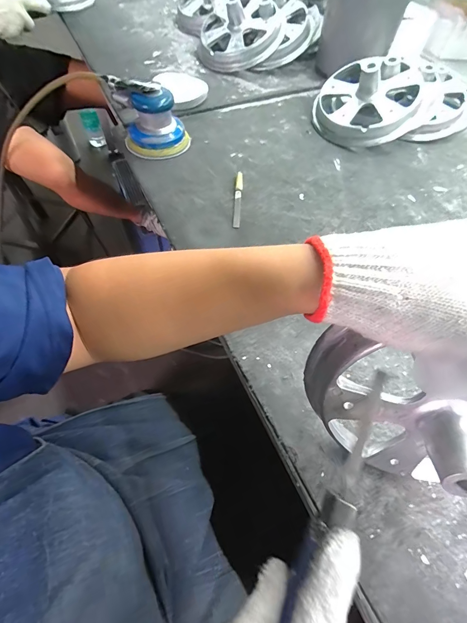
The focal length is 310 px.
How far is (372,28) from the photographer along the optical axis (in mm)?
659

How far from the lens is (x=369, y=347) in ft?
0.727

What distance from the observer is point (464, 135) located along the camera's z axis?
641 millimetres

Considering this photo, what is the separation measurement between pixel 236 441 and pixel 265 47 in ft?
2.710

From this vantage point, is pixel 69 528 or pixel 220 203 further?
pixel 220 203

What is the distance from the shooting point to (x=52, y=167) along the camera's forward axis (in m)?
0.786

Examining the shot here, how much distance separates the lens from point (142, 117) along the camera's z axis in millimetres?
545

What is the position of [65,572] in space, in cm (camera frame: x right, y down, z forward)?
(-13.1, 20.4, 25.3)

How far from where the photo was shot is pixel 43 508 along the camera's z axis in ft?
0.781

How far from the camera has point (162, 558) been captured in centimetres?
34.5

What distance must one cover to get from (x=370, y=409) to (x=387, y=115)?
574mm

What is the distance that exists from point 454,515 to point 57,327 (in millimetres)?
405

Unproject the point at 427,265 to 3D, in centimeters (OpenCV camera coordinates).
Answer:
(10.7, -2.5, 17.0)

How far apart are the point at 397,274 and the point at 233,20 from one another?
2.717 feet

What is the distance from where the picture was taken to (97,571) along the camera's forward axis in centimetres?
26.6

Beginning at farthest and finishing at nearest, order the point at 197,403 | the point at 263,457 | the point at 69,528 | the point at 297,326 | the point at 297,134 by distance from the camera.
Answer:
the point at 297,134, the point at 197,403, the point at 263,457, the point at 297,326, the point at 69,528

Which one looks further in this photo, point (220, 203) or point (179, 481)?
point (220, 203)

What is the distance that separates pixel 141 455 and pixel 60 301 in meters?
0.258

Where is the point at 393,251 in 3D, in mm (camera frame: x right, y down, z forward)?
(90, -34, 176)

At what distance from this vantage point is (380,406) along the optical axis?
0.250m

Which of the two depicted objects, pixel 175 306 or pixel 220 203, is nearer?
pixel 175 306

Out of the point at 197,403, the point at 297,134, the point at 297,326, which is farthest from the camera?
the point at 297,134

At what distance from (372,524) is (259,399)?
0.157 metres
